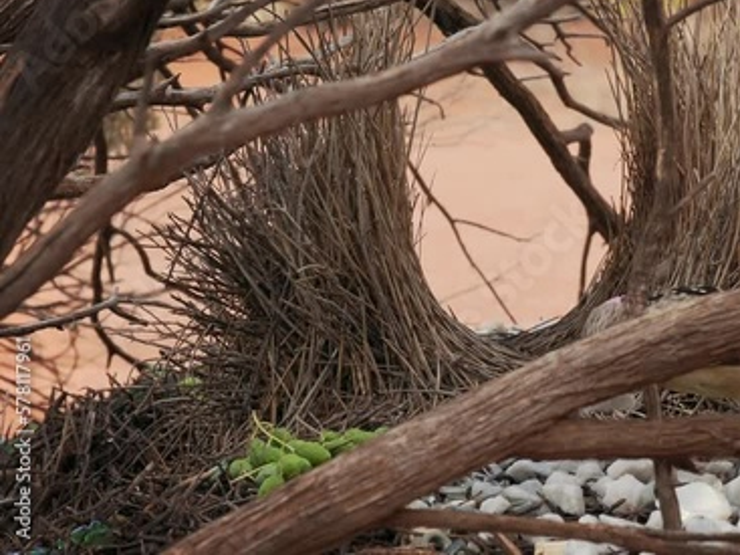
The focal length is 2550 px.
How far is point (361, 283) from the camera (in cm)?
215.1
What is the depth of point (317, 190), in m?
2.141
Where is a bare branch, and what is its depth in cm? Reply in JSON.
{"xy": [460, 241], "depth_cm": 251.0}
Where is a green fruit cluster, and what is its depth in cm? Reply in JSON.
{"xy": [291, 455], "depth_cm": 189.6}
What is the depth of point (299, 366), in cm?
212.8
